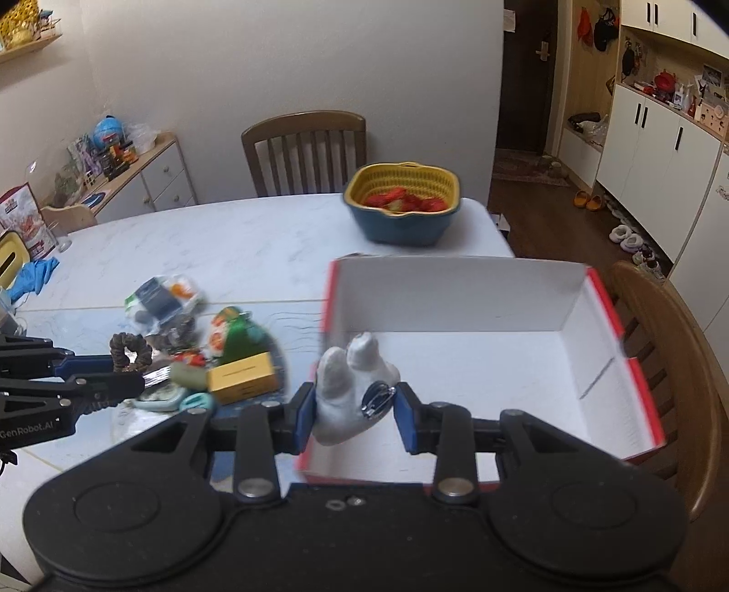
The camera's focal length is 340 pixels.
The distance from the camera to the point at (339, 476) comes out to 0.290 m.
The depth offset of the point at (546, 77) relative to the point at (176, 336) is 1.683 m.
The picture puts the point at (211, 145) at a depth of 1.189 m.
As for the point at (532, 64) and the point at (357, 400), the farther away is the point at (532, 64).
Going straight from the point at (546, 77) to the point at (492, 212) covers 1.584 m.
